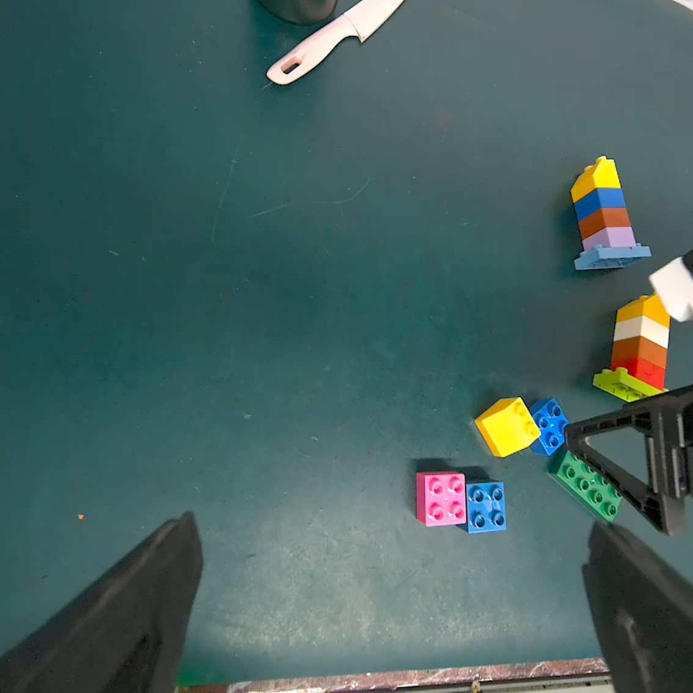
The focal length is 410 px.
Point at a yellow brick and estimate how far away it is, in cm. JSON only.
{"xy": [508, 427], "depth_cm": 31.2}
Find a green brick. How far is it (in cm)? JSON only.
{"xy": [573, 473], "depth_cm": 32.8}
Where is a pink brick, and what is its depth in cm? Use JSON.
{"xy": [439, 486], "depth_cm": 29.6}
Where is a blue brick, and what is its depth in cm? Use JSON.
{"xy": [483, 493], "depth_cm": 30.5}
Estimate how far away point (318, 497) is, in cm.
28.5
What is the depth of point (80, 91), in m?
0.30
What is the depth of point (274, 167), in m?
0.33
